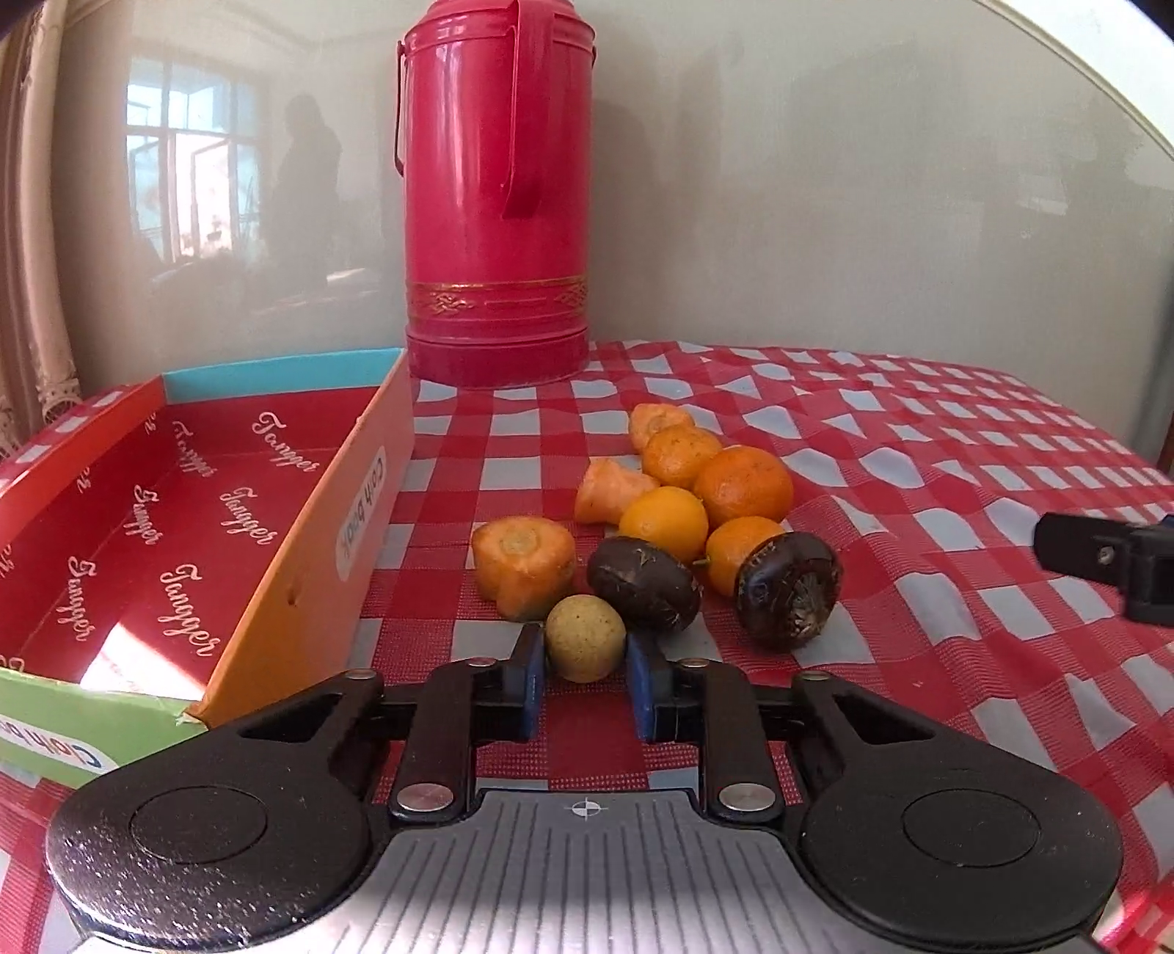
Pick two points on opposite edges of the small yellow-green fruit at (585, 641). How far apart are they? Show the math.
True span ≈ 2.7 cm
Edge pixels: (585, 595), (585, 683)
Span in pixels = 683 - 595 = 88 px
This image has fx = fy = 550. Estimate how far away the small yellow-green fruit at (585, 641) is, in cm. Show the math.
Depth = focal length × true span / span in pixels = 550 × 2.7 / 88 = 16.9 cm
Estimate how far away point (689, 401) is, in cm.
39.3
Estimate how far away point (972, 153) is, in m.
0.428
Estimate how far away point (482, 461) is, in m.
0.304
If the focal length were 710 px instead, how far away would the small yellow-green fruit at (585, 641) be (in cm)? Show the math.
Depth = focal length × true span / span in pixels = 710 × 2.7 / 88 = 21.8 cm
